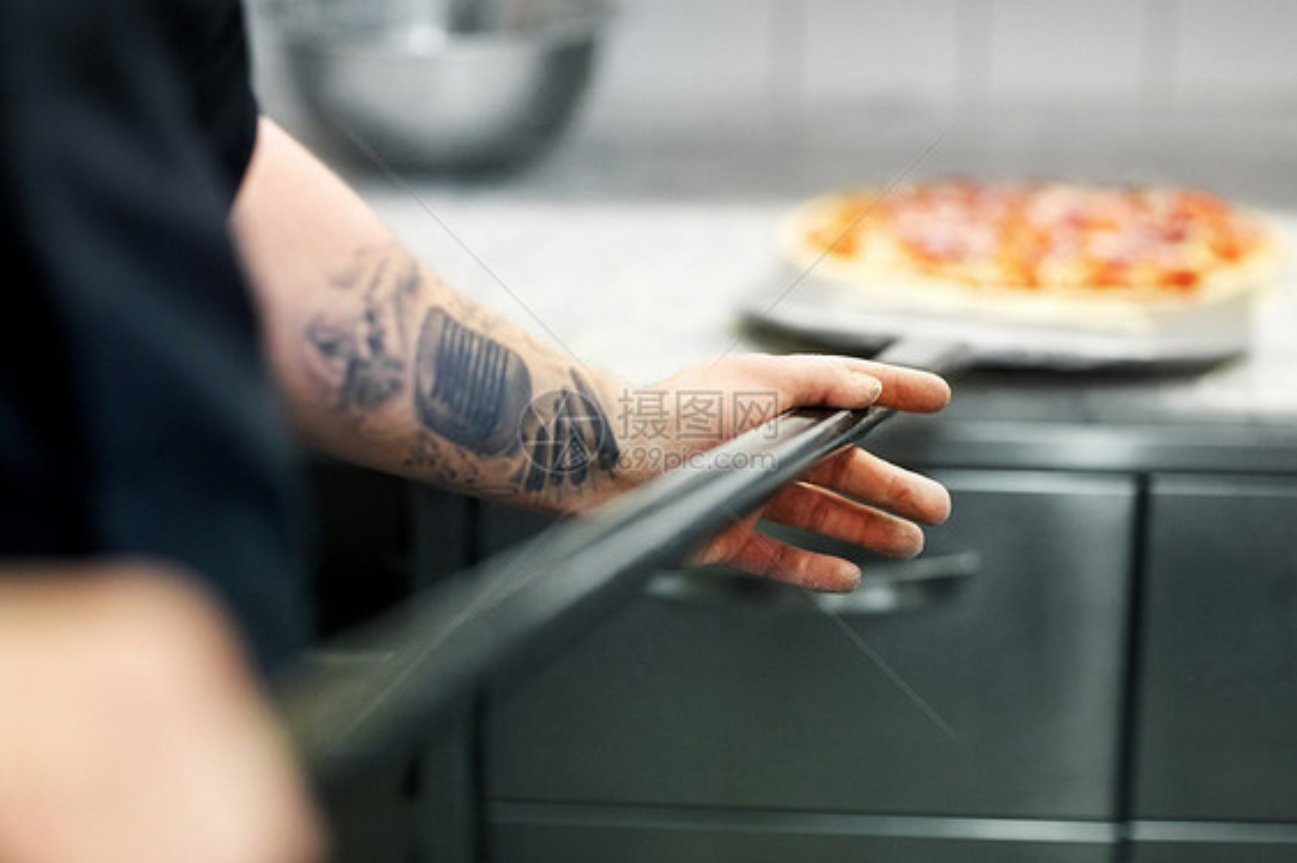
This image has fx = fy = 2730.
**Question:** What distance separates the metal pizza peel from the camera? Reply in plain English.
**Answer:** Approximately 1.69 meters.

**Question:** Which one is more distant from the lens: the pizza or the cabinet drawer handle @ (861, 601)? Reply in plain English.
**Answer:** The pizza is further.

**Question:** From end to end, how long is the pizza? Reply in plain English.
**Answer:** About 0.33 meters, I think.

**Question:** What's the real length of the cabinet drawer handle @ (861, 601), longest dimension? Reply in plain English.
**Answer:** 0.19 meters or so.

